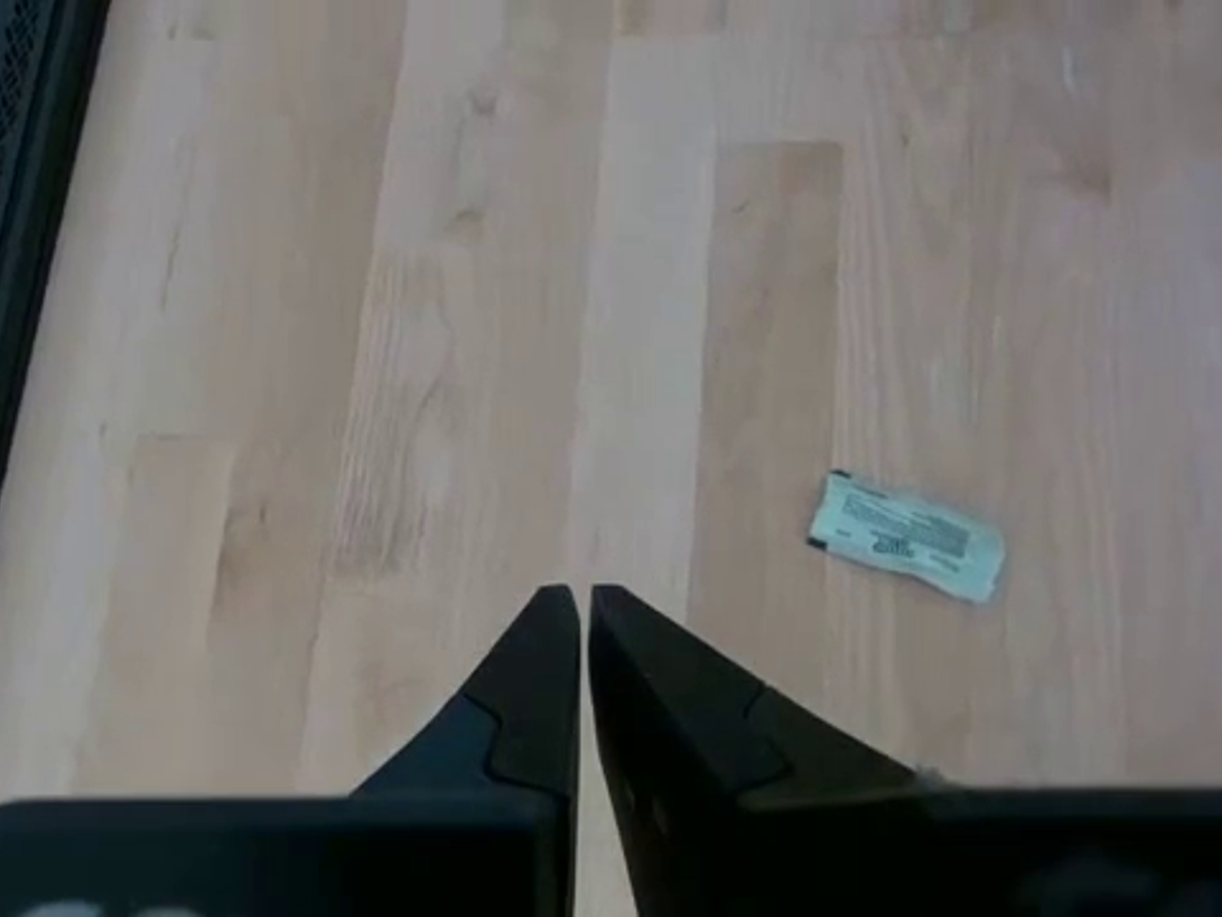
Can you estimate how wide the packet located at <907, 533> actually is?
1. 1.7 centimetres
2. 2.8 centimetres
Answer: 2.
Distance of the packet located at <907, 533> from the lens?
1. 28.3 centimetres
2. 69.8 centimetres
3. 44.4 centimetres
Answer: 1.
